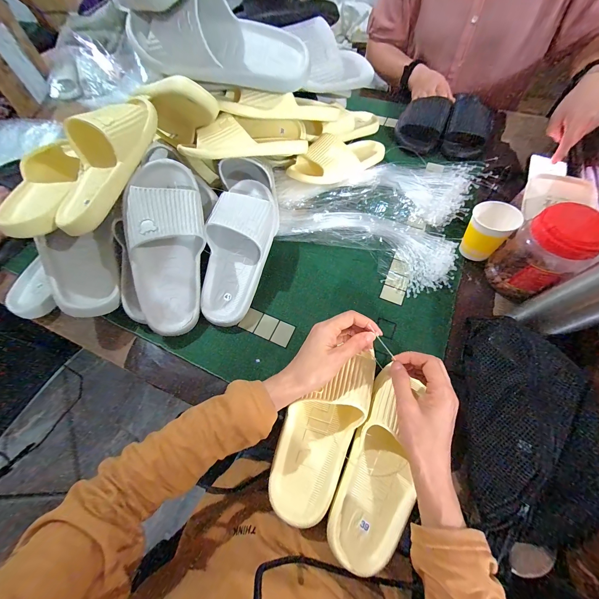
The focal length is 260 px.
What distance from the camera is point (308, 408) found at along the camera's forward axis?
0.360 m

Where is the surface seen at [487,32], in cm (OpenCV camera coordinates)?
(44.1, -62.7, 60.1)

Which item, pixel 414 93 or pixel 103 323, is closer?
pixel 103 323

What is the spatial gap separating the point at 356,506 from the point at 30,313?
1.888ft

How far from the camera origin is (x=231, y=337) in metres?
0.426

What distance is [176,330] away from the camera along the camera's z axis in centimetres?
41.1

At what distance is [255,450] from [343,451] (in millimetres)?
207

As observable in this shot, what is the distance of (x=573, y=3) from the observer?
54.2cm

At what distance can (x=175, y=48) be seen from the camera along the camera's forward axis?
39.0cm

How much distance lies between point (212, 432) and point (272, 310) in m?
0.214

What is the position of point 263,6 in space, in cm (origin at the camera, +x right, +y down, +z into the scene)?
(-6.8, -55.4, 48.3)

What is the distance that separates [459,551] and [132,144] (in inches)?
24.09

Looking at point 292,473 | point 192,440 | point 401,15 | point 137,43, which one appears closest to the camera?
point 192,440

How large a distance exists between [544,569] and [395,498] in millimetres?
179

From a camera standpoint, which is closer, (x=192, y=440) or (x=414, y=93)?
(x=192, y=440)

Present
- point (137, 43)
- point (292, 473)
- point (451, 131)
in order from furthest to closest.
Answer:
point (451, 131), point (137, 43), point (292, 473)

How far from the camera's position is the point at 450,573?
0.232 m

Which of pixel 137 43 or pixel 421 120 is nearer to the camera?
pixel 137 43

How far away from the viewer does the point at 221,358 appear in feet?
1.374

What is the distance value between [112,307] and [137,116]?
0.292m

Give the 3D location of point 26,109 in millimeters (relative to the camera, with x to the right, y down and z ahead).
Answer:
(-832, -581, 781)

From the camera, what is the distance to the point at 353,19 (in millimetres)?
1560

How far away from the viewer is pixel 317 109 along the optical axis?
50.1 centimetres
